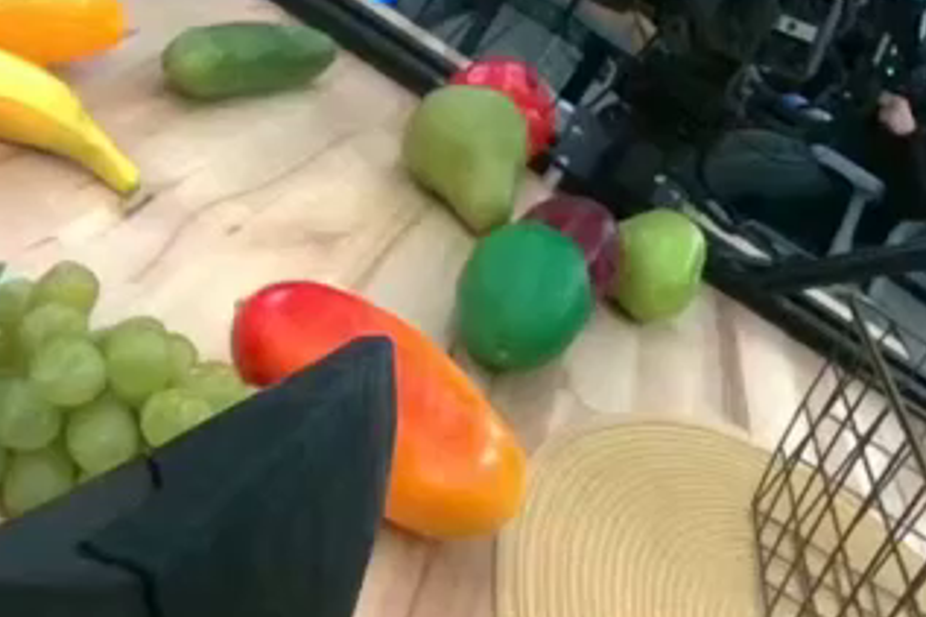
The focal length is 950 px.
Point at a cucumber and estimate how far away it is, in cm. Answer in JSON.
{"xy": [229, 59], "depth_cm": 53.3}
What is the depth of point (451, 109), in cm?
61.0
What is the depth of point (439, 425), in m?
0.324
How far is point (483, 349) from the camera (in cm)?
47.0
